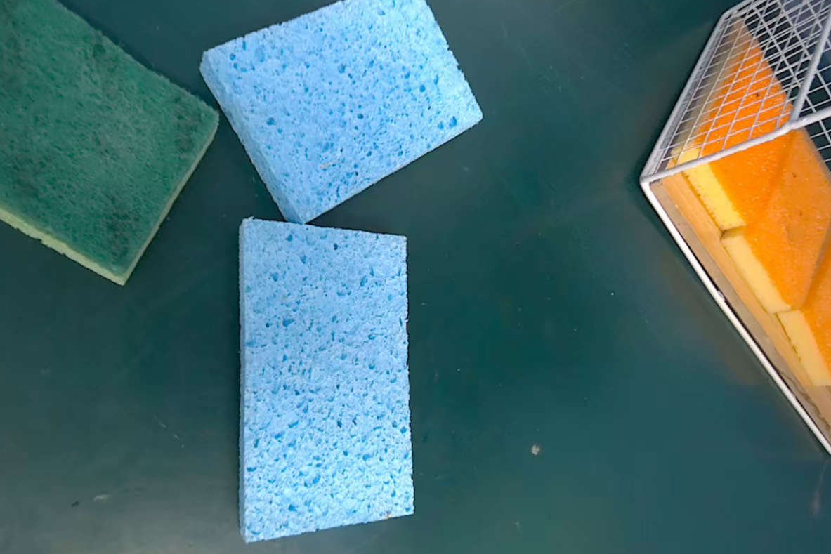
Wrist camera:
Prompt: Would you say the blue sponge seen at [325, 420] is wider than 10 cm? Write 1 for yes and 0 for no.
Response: 0

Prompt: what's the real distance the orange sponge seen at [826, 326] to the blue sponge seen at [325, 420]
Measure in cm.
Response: Around 37.3 cm.

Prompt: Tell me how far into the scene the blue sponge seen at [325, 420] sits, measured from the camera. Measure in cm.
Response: I'd say 19.6 cm.

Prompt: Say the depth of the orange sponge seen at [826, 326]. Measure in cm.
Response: About 33.4 cm from the camera.

